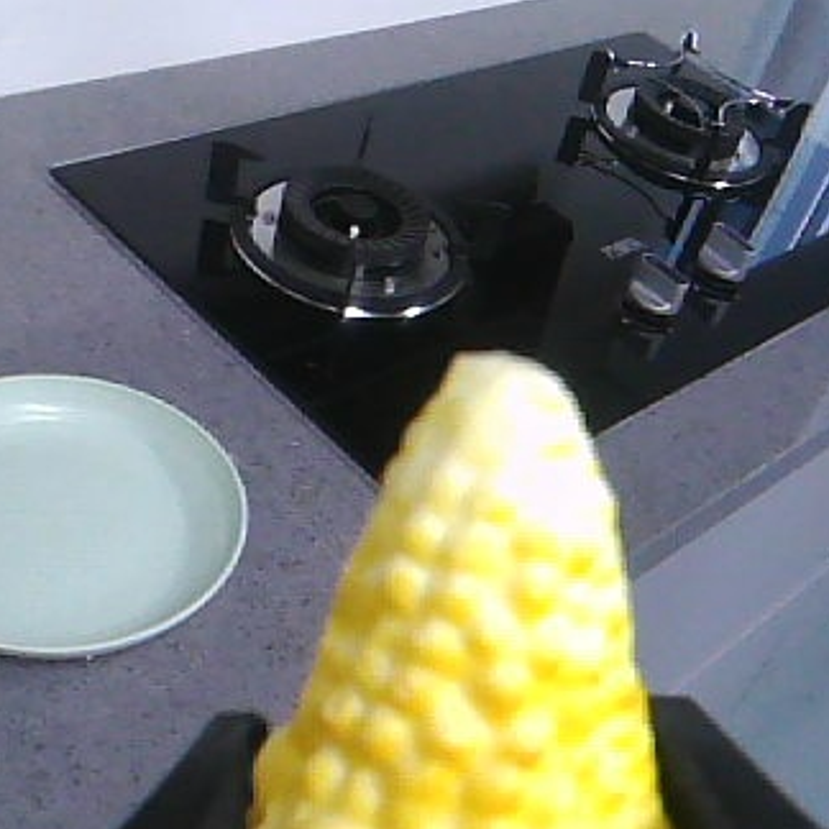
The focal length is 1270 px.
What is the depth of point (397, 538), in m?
0.099
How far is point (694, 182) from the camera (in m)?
1.126
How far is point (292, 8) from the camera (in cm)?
114.0
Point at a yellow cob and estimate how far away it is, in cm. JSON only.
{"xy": [472, 556], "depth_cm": 9.6}
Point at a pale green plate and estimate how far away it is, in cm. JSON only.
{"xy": [49, 515], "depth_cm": 68.2}
